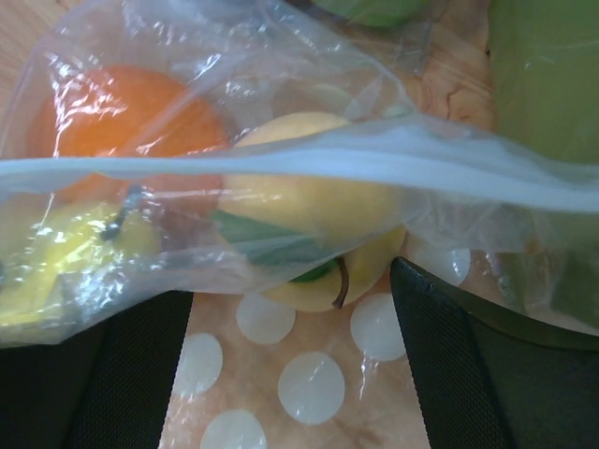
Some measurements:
**Question:** A list of the two items meant to run from left to right was accidentally written right to left. Which item heads that mistaken list, the yellow fruit at (299, 206) or the orange fruit at (122, 122)?
**Answer:** the yellow fruit

**Question:** If y counts upward from the bottom of the image, does max(y of the orange fruit at (122, 122), y of the yellow fruit at (299, 206)) equal the y of the orange fruit at (122, 122)?
**Answer:** yes

**Question:** Looking at the front of a transparency of this image, is the orange fruit at (122, 122) on the right or left of the yellow fruit at (299, 206)?
**Answer:** left

